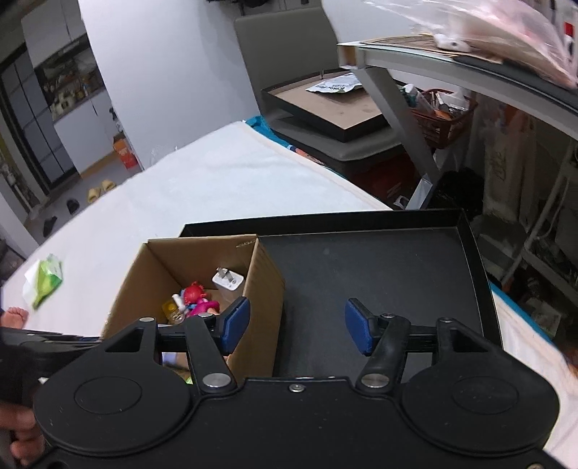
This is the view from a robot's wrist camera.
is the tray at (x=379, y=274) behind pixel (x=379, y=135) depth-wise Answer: No.
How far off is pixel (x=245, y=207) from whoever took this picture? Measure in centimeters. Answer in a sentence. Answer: Along the camera's viewing axis, pixel (x=245, y=207) is 43 cm out.
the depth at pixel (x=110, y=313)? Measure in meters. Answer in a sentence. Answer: The distance from the camera to pixel (x=110, y=313) is 0.21 m.
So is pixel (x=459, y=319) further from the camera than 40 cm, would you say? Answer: No.
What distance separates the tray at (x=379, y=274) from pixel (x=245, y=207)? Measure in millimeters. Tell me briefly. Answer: Straight-line distance, the tray at (x=379, y=274) to pixel (x=245, y=207): 239 mm.
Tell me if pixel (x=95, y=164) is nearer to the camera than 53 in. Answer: No.
